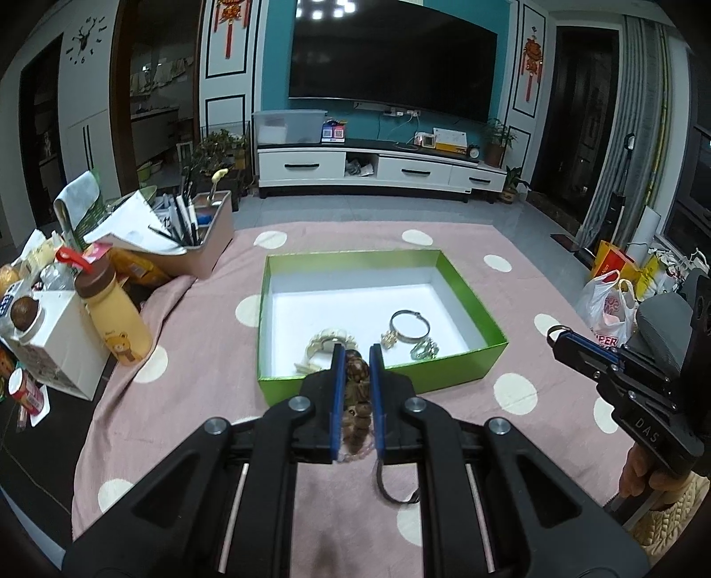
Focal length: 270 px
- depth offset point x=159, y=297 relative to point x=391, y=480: 14 cm
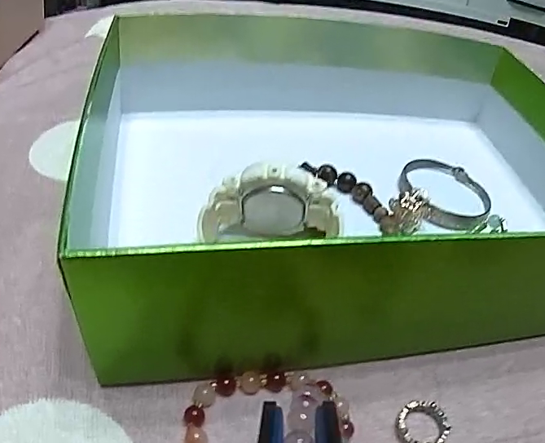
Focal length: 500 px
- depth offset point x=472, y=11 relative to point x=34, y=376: 170 cm
